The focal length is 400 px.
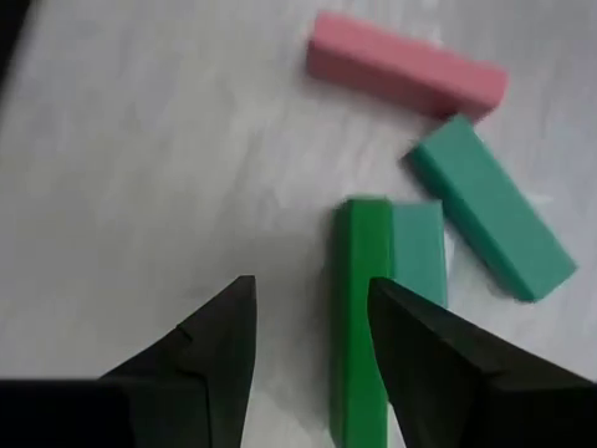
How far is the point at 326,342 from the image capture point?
0.542 ft

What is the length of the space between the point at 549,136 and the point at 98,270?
199 millimetres

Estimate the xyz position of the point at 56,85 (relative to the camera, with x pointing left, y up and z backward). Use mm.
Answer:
(105, 60, -168)

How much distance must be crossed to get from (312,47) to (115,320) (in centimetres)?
13.3

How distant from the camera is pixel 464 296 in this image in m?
0.171

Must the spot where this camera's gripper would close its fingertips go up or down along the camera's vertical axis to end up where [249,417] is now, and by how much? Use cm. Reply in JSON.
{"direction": "down", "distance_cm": 5.9}

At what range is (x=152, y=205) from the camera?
0.544 feet

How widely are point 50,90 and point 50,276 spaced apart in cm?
8.0

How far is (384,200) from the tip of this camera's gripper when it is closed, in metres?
0.053

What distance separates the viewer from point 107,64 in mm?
170

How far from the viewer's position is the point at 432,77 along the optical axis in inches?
5.98

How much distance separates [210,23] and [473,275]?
0.155 meters

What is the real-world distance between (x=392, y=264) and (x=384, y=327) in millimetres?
56

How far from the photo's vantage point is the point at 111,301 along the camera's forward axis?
0.530 ft

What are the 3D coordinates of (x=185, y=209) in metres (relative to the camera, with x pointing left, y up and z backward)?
(0.047, 0.006, -0.167)

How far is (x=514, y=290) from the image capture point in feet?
0.542

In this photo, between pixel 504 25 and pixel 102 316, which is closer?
pixel 102 316

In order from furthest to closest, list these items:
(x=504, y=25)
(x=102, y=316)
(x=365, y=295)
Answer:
(x=504, y=25) > (x=102, y=316) > (x=365, y=295)

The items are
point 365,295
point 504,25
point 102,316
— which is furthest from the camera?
point 504,25

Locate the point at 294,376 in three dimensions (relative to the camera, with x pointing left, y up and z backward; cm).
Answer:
(0.2, -6.2, -16.4)

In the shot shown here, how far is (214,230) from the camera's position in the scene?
167 millimetres

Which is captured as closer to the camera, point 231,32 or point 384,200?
point 384,200

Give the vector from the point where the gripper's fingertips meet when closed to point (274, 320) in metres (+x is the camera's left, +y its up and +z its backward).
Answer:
(0.014, -0.020, -0.055)

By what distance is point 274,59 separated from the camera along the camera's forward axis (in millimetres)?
175

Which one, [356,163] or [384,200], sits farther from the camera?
[356,163]

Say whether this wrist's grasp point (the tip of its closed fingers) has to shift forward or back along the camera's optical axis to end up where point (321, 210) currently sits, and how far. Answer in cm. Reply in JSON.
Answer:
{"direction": "forward", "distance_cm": 6.1}

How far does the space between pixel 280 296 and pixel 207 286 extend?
0.030 metres
